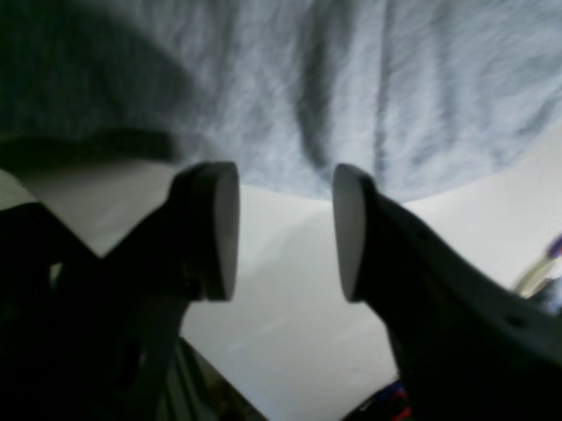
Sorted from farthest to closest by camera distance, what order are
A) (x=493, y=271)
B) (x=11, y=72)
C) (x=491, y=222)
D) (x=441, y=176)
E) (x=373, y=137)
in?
(x=493, y=271)
(x=491, y=222)
(x=441, y=176)
(x=373, y=137)
(x=11, y=72)

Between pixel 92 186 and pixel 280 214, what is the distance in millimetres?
89

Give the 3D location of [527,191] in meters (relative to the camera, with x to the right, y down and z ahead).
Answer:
(0.268, -0.021, 0.343)

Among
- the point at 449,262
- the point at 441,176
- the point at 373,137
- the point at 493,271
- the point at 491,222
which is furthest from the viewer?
the point at 493,271

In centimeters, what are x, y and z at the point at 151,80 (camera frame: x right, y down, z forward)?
(-4.4, -4.4, 10.9)

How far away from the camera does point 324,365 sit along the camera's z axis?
0.36 m

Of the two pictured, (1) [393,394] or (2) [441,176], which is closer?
(2) [441,176]

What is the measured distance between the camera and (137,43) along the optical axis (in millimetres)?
100

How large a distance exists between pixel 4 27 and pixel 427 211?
257 millimetres

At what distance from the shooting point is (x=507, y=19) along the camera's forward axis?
6.51 inches

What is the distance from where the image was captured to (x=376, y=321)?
358mm

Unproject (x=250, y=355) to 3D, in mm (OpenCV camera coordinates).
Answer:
(-24, 116, 257)

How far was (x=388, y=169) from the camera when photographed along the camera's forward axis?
19.4 cm

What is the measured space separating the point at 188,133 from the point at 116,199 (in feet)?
0.13

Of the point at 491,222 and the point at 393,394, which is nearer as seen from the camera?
the point at 491,222

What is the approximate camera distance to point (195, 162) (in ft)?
0.44

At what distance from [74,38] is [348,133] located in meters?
0.12

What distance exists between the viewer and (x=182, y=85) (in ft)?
0.38

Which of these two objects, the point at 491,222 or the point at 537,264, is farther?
the point at 537,264

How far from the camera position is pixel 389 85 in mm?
156

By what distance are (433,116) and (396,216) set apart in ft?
0.43

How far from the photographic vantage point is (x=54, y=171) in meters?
0.11

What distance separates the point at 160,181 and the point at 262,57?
0.208ft
